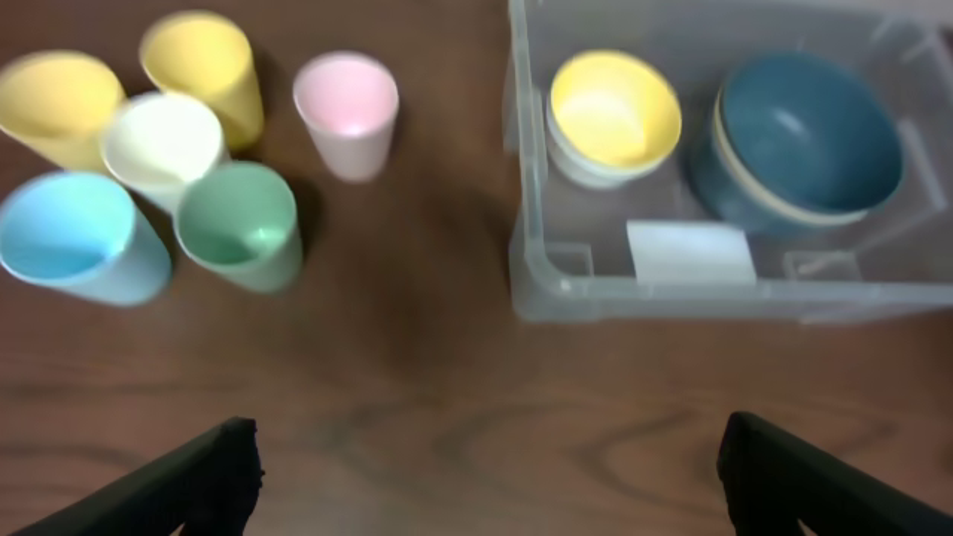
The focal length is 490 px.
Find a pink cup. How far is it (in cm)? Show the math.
Location: (346, 87)
Edge pixels: (312, 134), (397, 92)
Apparent size = √((397 - 312)² + (134 - 92)²) = 95 px
True size ≈ 7.5 cm
Distance from the camera = focal length × true size / apparent size = 490 × 7.5 / 95 = 38.7 cm
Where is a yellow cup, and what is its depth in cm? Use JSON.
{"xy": [61, 88], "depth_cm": 35.4}
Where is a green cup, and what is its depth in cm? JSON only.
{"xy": [236, 213], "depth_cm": 36.9}
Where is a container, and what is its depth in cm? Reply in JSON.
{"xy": [861, 288], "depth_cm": 32.4}
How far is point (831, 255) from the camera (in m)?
0.47
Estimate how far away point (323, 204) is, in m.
0.42
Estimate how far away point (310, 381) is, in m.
0.37
